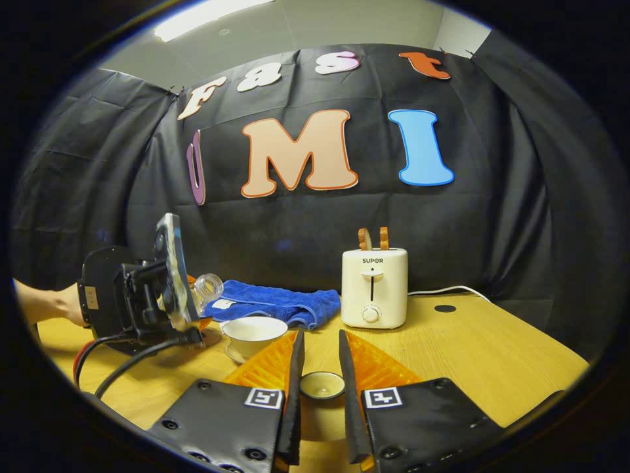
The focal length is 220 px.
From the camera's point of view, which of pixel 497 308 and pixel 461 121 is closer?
pixel 497 308

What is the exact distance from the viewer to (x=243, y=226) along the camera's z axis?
0.691 m

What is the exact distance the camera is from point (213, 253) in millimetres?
756

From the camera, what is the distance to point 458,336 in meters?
0.266

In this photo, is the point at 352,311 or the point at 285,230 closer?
the point at 352,311

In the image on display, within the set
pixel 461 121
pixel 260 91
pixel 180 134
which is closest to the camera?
pixel 461 121

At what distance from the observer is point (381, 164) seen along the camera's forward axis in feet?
1.803

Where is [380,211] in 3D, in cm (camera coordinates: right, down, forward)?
(18.2, -8.1, 56.0)

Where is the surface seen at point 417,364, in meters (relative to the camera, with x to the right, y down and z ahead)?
(0.141, 0.202, 0.214)

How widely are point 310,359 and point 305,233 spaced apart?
427 mm

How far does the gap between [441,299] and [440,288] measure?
0.152ft

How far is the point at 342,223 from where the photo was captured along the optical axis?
1.952ft

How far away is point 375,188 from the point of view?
55.9 cm

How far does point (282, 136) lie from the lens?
0.620 metres

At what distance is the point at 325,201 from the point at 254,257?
327 mm

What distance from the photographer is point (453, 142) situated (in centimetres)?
46.8

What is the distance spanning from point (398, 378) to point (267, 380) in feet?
0.196

